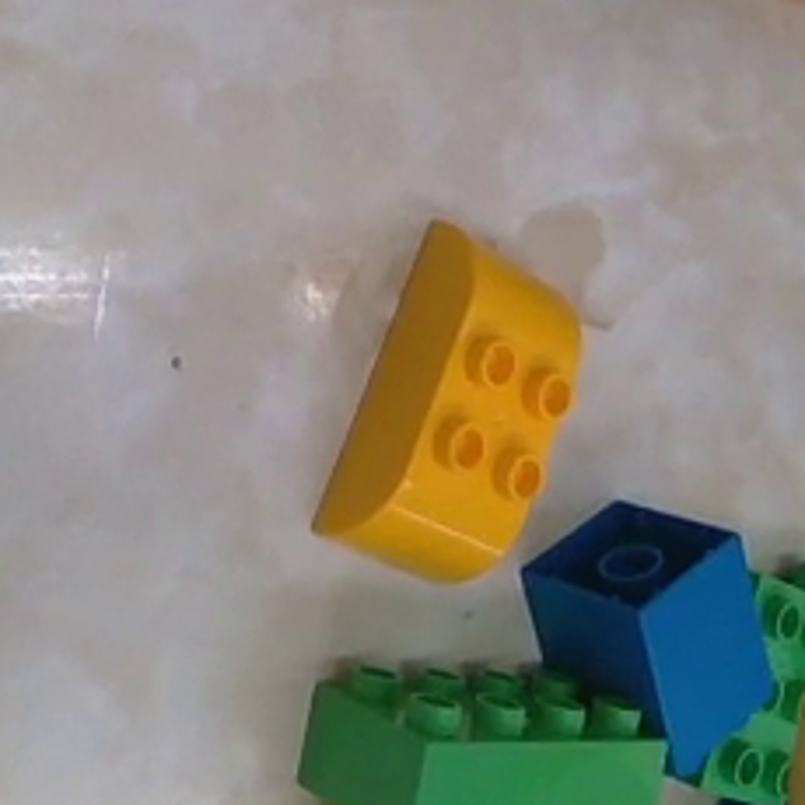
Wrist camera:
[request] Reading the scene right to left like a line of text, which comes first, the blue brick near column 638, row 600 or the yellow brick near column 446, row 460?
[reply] the blue brick
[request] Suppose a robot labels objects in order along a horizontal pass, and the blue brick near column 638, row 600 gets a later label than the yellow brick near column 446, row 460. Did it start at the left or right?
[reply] left
